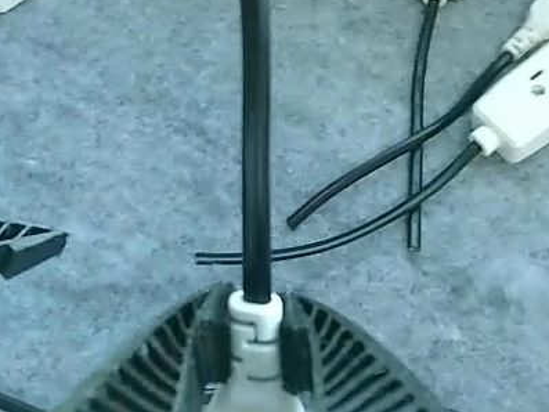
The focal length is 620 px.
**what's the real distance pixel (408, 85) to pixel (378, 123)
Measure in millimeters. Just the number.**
26

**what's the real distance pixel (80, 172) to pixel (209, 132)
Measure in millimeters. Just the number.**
60

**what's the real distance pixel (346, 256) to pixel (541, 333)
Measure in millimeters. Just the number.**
77

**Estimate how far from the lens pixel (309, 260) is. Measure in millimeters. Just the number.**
250

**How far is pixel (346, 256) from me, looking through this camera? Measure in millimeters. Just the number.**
249

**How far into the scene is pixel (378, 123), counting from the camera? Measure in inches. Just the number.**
10.8

